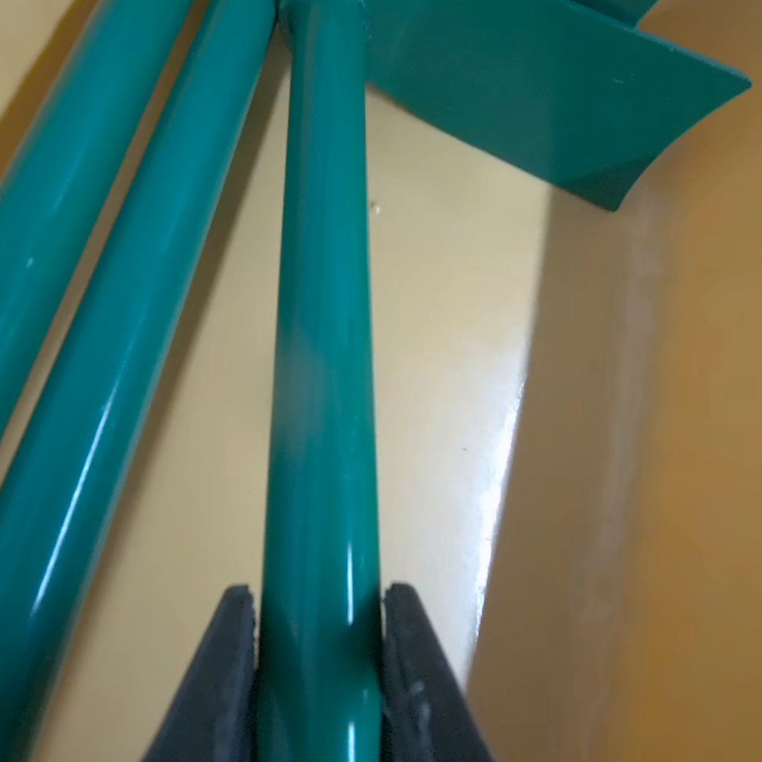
[request] How big is the gap between the gripper tips and the green small hoe at (323, 337)? Answer in centimeters.
[reply] 4.8
